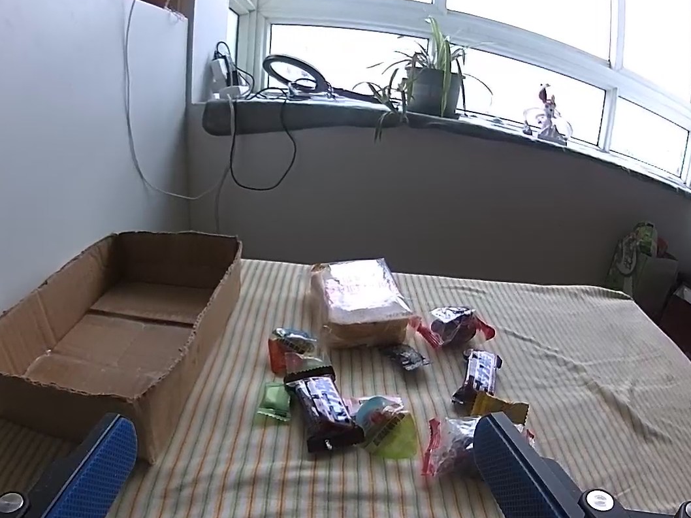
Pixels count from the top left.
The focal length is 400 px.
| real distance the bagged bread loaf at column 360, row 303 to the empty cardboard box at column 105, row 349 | 244 mm |
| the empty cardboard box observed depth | 340 mm |
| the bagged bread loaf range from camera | 378 mm |
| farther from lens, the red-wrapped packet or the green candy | the green candy |
